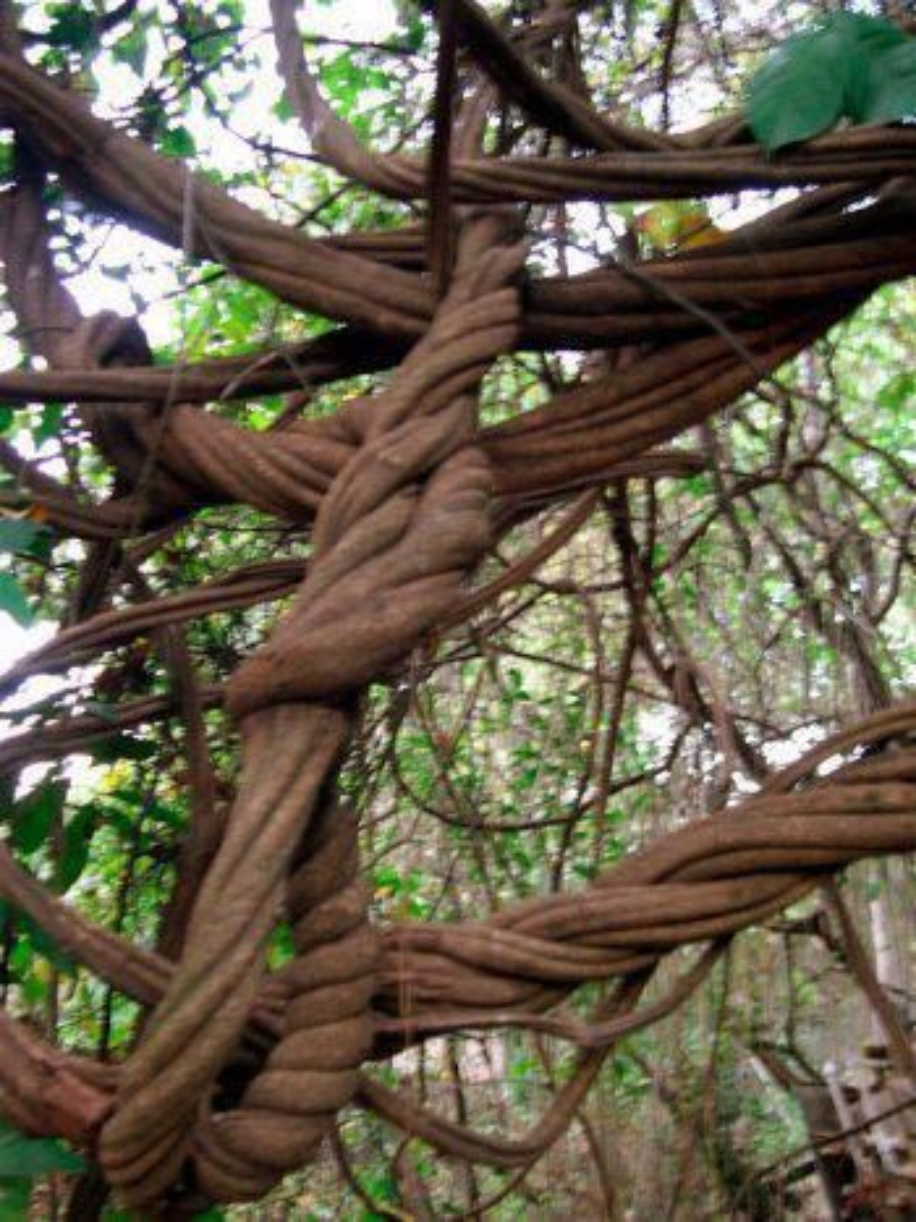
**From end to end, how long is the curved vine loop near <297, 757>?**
Approximately 0.7 metres.

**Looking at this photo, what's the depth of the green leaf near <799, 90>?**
Approximately 1.6 metres.

